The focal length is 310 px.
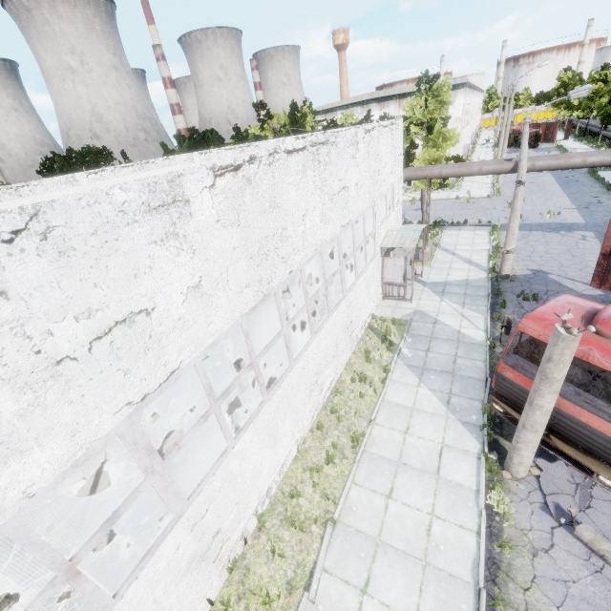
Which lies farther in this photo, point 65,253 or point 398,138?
point 398,138

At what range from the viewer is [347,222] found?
10586 mm

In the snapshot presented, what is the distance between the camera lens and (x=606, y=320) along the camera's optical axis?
20.3 ft

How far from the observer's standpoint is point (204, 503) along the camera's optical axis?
5840 mm

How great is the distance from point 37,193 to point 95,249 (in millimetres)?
19559

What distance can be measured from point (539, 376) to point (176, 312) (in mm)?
6726

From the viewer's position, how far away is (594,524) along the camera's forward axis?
6.61 m

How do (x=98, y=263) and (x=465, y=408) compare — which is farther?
(x=465, y=408)

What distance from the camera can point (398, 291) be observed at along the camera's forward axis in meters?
15.8

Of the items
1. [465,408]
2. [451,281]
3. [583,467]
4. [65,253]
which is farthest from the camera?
[451,281]

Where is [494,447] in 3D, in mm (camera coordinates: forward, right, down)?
(8383, 5174, 3890)

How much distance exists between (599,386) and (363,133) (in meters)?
10.1

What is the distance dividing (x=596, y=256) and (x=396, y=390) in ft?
49.6

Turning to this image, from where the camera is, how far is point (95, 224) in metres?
3.61

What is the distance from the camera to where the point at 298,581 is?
6.51 metres

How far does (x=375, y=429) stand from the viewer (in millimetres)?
9422

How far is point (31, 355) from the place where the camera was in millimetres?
3217

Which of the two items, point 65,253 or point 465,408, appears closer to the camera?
point 65,253

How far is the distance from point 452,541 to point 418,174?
1648 cm

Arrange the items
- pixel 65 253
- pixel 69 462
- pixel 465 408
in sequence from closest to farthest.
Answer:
pixel 65 253 < pixel 69 462 < pixel 465 408

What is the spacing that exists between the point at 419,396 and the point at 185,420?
319 inches

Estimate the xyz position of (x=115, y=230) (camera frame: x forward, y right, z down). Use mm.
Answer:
(3807, -2373, -934)

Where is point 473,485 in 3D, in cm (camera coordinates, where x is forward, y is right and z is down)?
(762, 418, 449)
